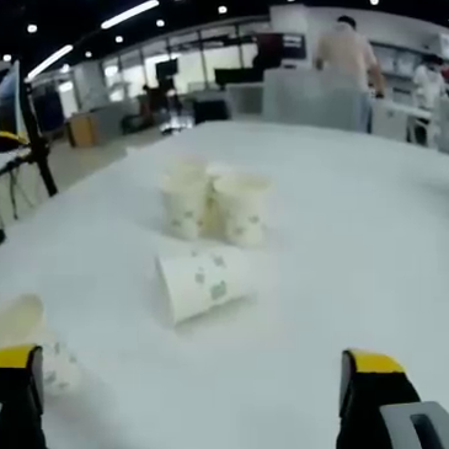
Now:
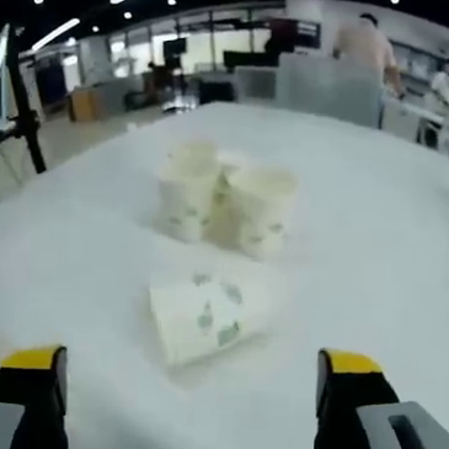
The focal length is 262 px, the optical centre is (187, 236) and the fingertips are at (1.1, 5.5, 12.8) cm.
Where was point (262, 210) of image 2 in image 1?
[241, 206]
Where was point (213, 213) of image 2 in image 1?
[206, 215]
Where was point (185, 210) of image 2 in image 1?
[183, 213]
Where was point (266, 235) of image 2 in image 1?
[247, 226]
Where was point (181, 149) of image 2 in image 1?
[179, 166]
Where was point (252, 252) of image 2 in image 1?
[238, 242]
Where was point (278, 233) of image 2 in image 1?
[256, 223]
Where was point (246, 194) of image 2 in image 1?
[228, 195]
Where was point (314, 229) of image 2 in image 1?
[291, 221]
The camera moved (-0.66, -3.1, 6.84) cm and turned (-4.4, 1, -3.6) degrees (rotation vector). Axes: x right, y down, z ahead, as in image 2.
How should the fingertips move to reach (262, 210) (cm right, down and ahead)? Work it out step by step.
Match in image 1: (241, 206)
Lens distortion: small
Without the rotation = (241, 206) rotated by (4.4, -1, 3.6) degrees = (239, 189)
Disparity in x = 239 - 262 = -23 px
Pixels from centre = 239 - 187 = 52 px
Depth = (focal length × move right - pixels from centre × move ahead) / disparity = (262 × (-0.66) - 52 × 6.84) / (-23) = (-172.92 - 355.68) / (-23) = -528.6 / (-23) = 23.0 cm
Right of the camera ≈ 6.8 cm
Down from the camera ≈ -2.3 cm
Offset = (right, down, depth) - fingertips = (6.8, -2.3, 23.0) - (1.1, 5.5, 12.8) = (5.7, -7.8, 10.2) cm
Would the fingertips close on that exact spot? no
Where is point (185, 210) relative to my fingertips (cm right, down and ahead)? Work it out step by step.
Match in image 1: (183, 213)
Lens distortion: small
Without the rotation = (183, 213) rotated by (4.4, -1, 3.6) degrees = (180, 192)
Disparity in y = 192 - 210 = -18 px
Pixels from centre = 192 - 236 = -44 px
Depth = (focal length × move down - pixels from centre × move ahead) / disparity = (262 × (-3.1) - (-44) × 6.84) / (-18) = (-812.2 - (-300.96)) / (-18) = -511.24 / (-18) = 28.4 cm
Right of the camera = (x - centre x) × depth / focal length = (185 - 187) × 28.4 / 262 = -0.2 cm
Down from the camera = (y - centre y) × depth / focal length = (210 - 236) × 28.4 / 262 = -2.8 cm
Offset = (right, down, depth) - fingertips = (-0.2, -2.8, 28.4) - (1.1, 5.5, 12.8) = (-1.3, -8.3, 15.6) cm
Would the fingertips close on that exact spot? no
